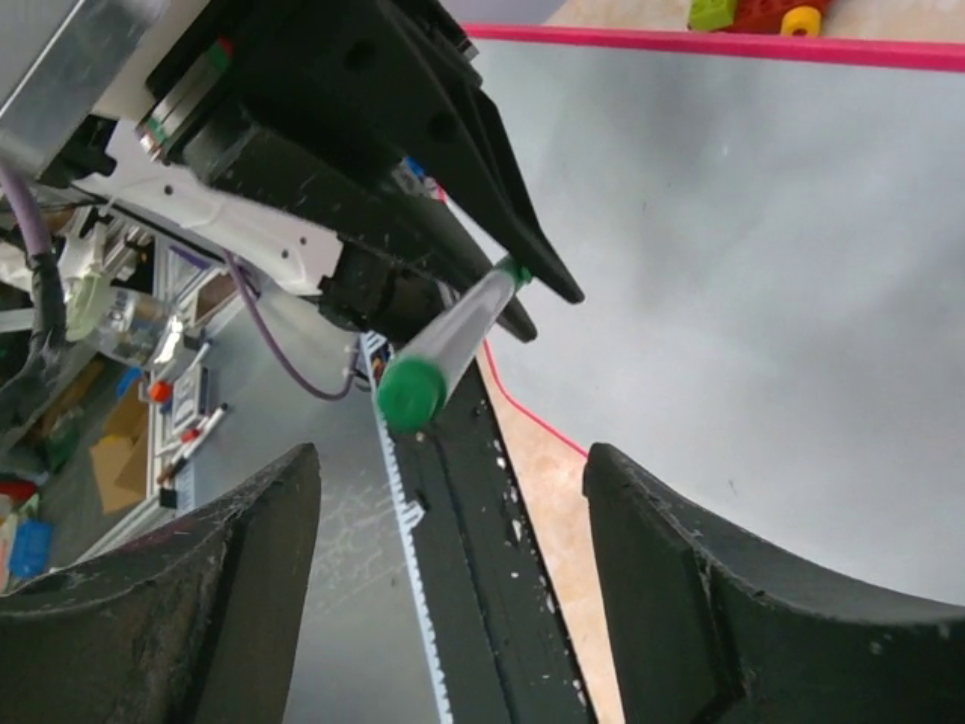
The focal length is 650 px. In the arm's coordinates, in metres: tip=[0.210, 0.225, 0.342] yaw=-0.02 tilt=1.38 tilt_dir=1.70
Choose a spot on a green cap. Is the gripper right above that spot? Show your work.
Green cap: pixel (412, 385)
Spot straight below the gripper: (804, 595)
Error right in the picture ~ 0.025 m, ignoring height (the point only appears left of the landing spot because of the viewpoint)
Error up in the picture ~ -0.003 m
Picture right, in the arm's axes = (cos(yaw), sin(yaw)) = (cos(-0.02), sin(-0.02)) = (1.000, -0.020)
Picture up, in the arm's axes = (-sin(yaw), cos(yaw)) = (0.020, 1.000)
Move = error right * picture right + error up * picture up = 0.025 * (1.000, -0.020) + (-0.003) * (0.020, 1.000) = (0.025, -0.004) m
Target = tip + move = (0.210, 0.225) + (0.025, -0.004) = (0.235, 0.221) m
Distance to move = sqrt(0.025**2 + (-0.004)**2) = 0.025 m
Lined up (within 0.02 m)? 0.025 >= 0.02, so no
